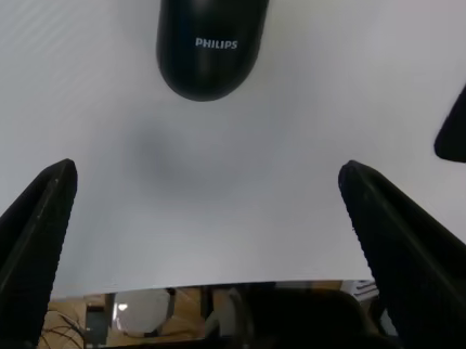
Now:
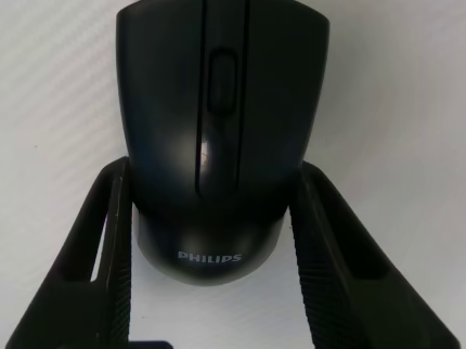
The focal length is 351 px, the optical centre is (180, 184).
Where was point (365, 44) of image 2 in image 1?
out of view
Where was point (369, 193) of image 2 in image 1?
[310, 20]
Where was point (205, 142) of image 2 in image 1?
out of view
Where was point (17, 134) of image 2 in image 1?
out of view
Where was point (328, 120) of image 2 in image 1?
out of view
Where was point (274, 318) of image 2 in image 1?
[249, 142]
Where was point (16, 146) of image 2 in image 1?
out of view
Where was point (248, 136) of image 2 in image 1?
out of view
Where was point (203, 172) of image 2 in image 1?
out of view
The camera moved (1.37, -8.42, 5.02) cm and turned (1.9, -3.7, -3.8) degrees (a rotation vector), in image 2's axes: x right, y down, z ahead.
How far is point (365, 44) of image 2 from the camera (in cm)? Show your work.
In image 1: out of view, so can't triangulate
Depth ≈ 11.7 cm
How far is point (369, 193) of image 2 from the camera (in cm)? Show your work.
In image 1: (310, 20)
Lens distortion: small
Corrected for the turn = (310, 20) rotated by (-1.9, 3.7, 3.8) degrees = (345, 39)
Parallax in y = 39 − 193 = -154 px
Pixels from centre = 39 − 184 = -145 px
Depth = (focal length × move down − pixels from centre × move ahead) ÷ parallax = (351 × (-8.42) − (-145) × 5.02) ÷ (-154) = (-2955.42 − (-727.9)) ÷ (-154) = -2227.52 ÷ (-154) = 14.5 cm
